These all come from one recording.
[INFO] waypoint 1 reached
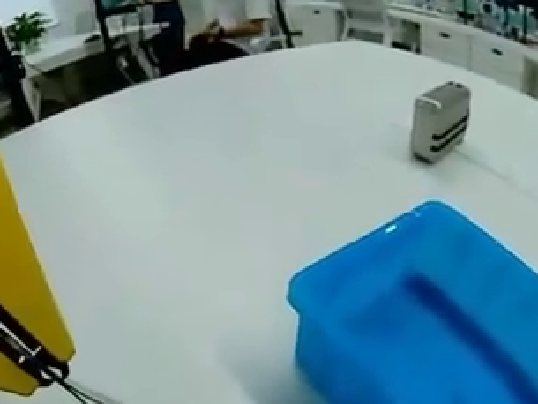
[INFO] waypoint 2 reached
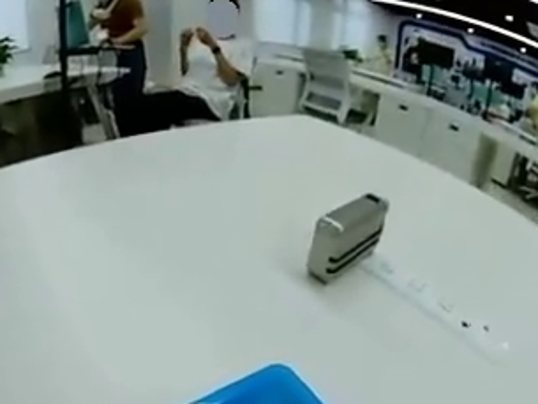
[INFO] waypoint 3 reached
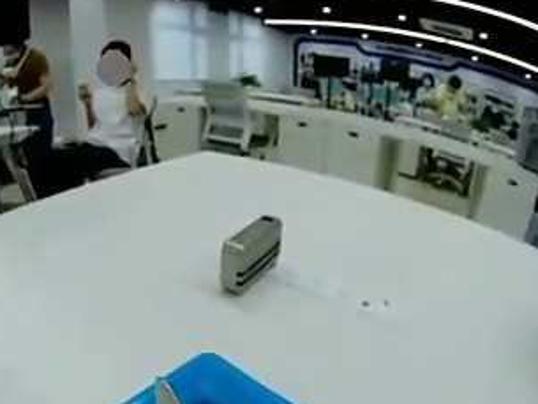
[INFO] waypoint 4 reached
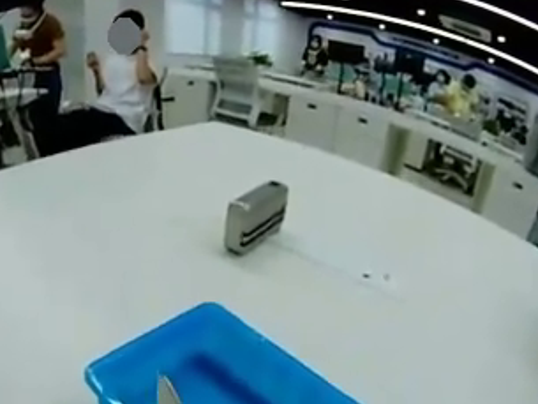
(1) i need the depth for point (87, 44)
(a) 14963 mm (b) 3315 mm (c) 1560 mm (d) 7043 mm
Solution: b
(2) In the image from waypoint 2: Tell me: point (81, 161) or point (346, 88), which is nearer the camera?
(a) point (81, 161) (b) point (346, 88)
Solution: a
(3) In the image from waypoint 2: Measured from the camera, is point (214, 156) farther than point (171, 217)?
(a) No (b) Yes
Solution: b
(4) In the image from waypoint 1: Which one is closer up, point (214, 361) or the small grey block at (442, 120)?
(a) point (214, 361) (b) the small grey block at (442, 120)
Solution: a
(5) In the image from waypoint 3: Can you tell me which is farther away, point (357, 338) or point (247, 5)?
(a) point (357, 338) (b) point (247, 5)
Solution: b
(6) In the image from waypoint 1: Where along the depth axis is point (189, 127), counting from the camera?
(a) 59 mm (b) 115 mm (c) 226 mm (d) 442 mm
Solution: d
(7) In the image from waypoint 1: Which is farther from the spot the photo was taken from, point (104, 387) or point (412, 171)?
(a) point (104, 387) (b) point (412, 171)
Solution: b
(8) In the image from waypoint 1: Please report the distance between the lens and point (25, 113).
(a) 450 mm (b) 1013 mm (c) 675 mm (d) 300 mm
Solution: c
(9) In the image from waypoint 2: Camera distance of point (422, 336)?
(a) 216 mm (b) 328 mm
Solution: b
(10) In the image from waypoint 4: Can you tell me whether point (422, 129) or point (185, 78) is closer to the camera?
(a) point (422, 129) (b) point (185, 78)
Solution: a
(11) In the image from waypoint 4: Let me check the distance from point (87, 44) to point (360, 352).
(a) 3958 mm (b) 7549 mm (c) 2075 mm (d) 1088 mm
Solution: a
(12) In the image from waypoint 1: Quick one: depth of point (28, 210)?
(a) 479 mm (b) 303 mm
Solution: b
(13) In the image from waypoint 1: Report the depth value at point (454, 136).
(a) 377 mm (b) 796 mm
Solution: a
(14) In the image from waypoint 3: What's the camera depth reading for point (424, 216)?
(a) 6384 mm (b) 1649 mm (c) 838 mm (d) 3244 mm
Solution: c
